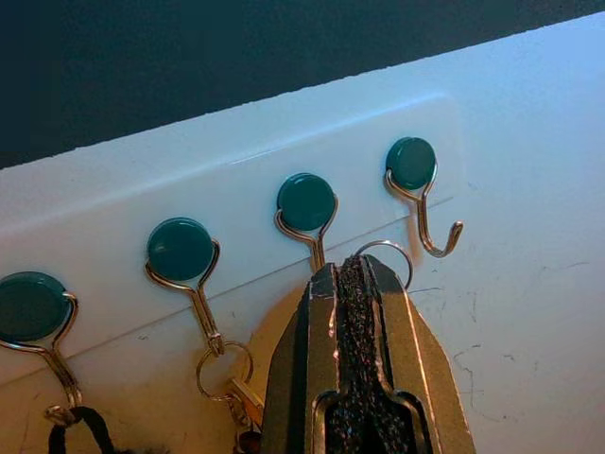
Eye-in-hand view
**Question:** Is the end hook seen at (416, 188) or is the surface at (120, 74) the farther one from the camera?
**Answer:** the end hook seen at (416, 188)

**Question:** Is the surface at (358, 217) or is the surface at (224, 60) the farther one from the camera?
**Answer:** the surface at (358, 217)

**Question:** Is the surface at (270, 185) or is the surface at (529, 272) the farther one from the camera?
**Answer:** the surface at (529, 272)

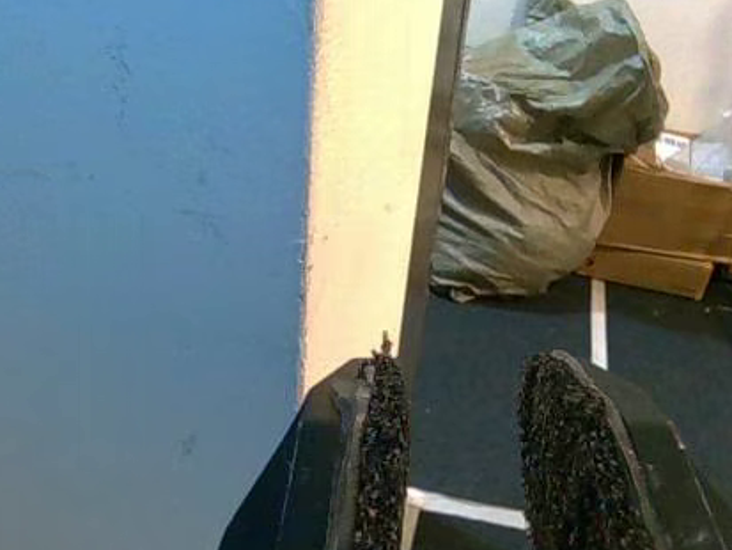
**Question:** Is the surface at (303, 536) or is the surface at (529, 471) the farther one from the camera?
**Answer:** the surface at (529, 471)

**Question:** Is the surface at (596, 353) or is the surface at (275, 542) the farther one from the camera?
**Answer:** the surface at (596, 353)

**Question:** Is the surface at (318, 36) or is the surface at (679, 499) the farther one from the camera?
**Answer:** the surface at (318, 36)

